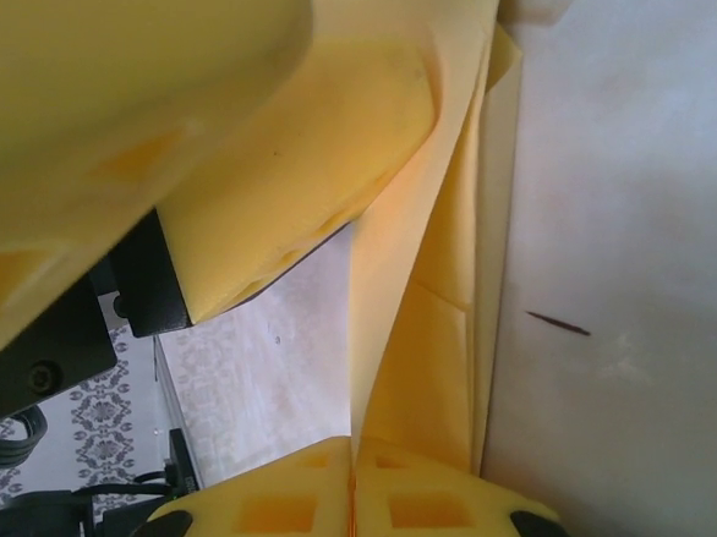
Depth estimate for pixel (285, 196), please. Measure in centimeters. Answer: 8
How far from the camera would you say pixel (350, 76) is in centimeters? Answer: 8
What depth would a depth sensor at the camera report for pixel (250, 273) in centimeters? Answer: 9
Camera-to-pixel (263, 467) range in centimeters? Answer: 8
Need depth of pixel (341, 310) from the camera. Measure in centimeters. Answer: 12
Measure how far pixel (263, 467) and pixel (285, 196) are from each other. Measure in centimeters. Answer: 4
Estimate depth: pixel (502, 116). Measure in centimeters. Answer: 7
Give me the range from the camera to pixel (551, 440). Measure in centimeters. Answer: 7
